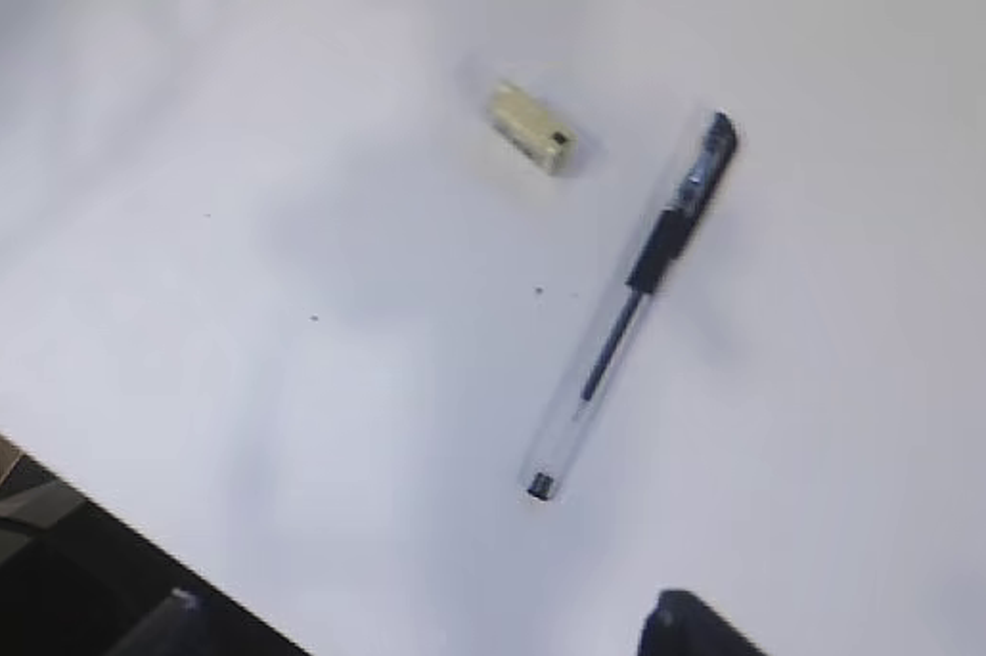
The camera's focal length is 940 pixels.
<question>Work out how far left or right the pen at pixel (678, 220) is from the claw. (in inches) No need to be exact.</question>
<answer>right by 4</answer>
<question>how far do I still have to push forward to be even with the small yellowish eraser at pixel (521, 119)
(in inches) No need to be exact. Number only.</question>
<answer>9</answer>
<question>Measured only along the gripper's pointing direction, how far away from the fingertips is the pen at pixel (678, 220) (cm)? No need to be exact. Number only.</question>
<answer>23</answer>
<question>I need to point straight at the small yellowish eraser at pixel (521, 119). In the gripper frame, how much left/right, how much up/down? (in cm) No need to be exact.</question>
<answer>right by 4, up by 3</answer>
